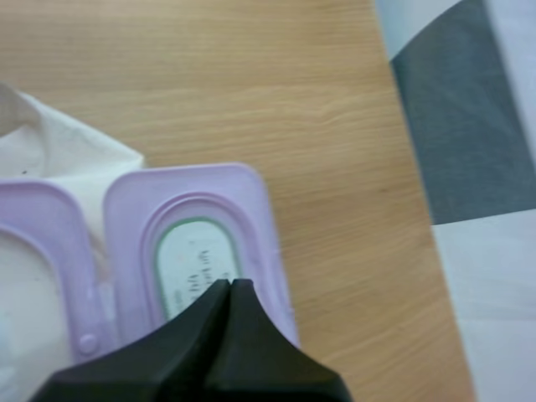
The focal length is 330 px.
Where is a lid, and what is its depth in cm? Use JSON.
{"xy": [197, 243], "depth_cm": 12.6}
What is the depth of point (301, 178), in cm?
22.8
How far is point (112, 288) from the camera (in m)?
0.11
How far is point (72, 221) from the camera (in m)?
0.10
